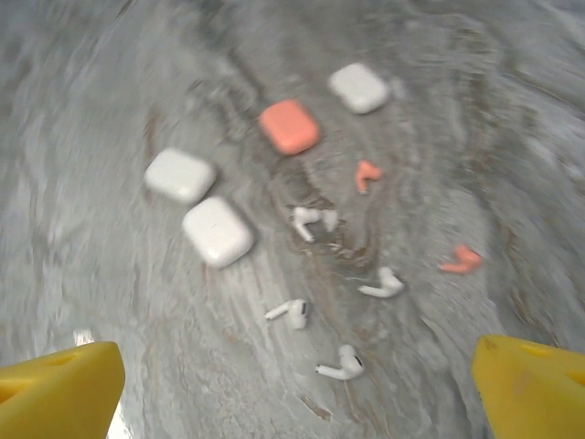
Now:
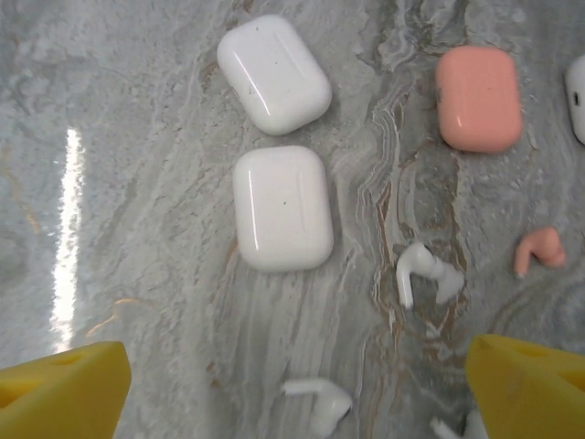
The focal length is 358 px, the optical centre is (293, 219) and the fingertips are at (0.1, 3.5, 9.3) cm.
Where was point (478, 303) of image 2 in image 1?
[352, 218]
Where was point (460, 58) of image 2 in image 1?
[267, 114]
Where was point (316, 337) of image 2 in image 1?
[273, 285]
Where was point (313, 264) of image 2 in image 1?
[246, 247]
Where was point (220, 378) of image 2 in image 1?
[232, 334]
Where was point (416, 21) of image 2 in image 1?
[240, 111]
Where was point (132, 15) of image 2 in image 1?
[96, 192]
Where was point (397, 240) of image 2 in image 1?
[289, 214]
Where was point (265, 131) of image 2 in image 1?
[190, 202]
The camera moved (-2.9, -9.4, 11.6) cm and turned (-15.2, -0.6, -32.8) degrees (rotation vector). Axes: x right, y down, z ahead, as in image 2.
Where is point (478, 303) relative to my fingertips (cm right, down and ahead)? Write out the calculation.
Same point in image 1: (352, 218)
Lens distortion: small
Corrected for the turn = (352, 218) rotated by (15.2, 0.6, 32.8) degrees = (375, 161)
Shift in y = 161 - 303 = -142 px
Pixels from centre = 161 - 219 = -58 px
Depth = (focal length * move down - pixels from centre * move ahead) / shift = (358 * (-9.4) - (-58) * 11.6) / (-142) = (-3365.2 - (-672.8)) / (-142) = -2692.4 / (-142) = 19.0 cm
Right of the camera = (x - centre x) * depth / focal length = (478 - 293) * 19.0 / 358 = 9.8 cm
Down from the camera = (y - centre y) * depth / focal length = (303 - 219) * 19.0 / 358 = 4.5 cm
Offset = (right, down, depth) - fingertips = (9.8, 4.5, 19.0) - (0.1, 3.5, 9.3) = (9.7, 1.0, 9.7) cm
Between the fingers? no
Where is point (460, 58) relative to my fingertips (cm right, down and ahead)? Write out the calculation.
Same point in image 1: (267, 114)
Lens distortion: small
Corrected for the turn = (267, 114) rotated by (15.2, 0.6, 32.8) degrees = (365, 9)
Shift in x = 365 - 460 = -95 px
Pixels from centre = 365 - 293 = 72 px
Depth = (focal length * move right - pixels from centre * move ahead) / shift = (358 * (-2.9) - 72 * 11.6) / (-95) = (-1038.2 - 835.2) / (-95) = -1873.4 / (-95) = 19.7 cm
Right of the camera: about 9.3 cm
Down from the camera: about -9.1 cm
Offset = (right, down, depth) - fingertips = (9.3, -9.1, 19.7) - (0.1, 3.5, 9.3) = (9.2, -12.6, 10.4) cm
Between the fingers? no
